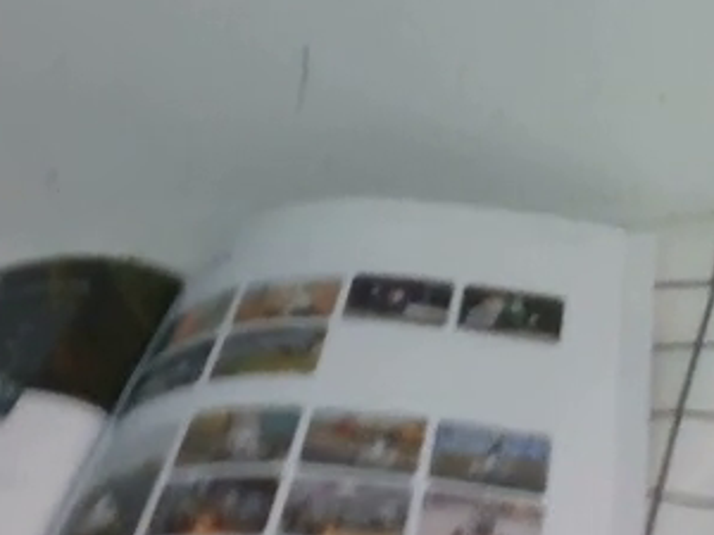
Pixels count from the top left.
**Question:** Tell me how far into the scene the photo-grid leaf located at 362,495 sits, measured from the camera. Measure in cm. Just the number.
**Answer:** 47.1

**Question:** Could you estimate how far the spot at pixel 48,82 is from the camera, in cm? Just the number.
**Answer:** 65.1

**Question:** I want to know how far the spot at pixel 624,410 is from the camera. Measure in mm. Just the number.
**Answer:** 502

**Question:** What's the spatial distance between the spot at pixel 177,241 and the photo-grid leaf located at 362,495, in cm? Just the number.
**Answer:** 25.1

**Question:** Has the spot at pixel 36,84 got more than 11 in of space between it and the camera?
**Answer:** yes

